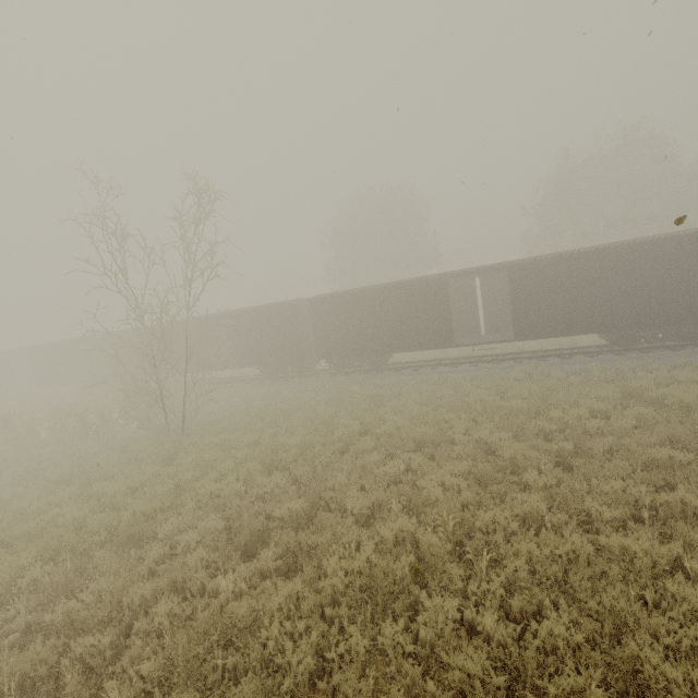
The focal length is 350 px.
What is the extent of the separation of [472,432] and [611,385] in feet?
21.1

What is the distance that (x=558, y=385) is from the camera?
44.9ft

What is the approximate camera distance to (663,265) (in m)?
14.4

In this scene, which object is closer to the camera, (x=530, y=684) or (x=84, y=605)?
(x=530, y=684)

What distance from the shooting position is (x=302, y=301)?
21.7m

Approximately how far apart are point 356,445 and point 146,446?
7.97 metres

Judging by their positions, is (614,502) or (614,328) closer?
(614,502)

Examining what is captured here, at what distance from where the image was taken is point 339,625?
494cm

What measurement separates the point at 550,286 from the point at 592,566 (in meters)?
13.8

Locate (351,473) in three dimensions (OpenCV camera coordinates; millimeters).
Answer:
(67, 3069, 8578)

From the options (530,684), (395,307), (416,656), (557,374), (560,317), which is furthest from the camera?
(395,307)

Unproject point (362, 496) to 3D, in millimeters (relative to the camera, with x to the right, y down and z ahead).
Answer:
(290, 3148, 7434)

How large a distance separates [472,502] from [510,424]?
3690 mm

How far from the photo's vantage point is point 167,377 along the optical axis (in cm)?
1409

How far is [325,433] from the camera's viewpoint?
469 inches

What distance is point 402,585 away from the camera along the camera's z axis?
511cm

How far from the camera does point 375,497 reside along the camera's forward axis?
716 centimetres

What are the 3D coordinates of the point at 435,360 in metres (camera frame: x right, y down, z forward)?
(5.14, 0.68, 20.69)

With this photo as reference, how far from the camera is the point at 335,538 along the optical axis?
618cm

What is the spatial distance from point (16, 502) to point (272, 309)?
14333mm

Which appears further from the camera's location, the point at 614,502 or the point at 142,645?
the point at 614,502

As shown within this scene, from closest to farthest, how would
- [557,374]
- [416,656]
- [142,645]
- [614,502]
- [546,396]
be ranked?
[416,656] → [142,645] → [614,502] → [546,396] → [557,374]
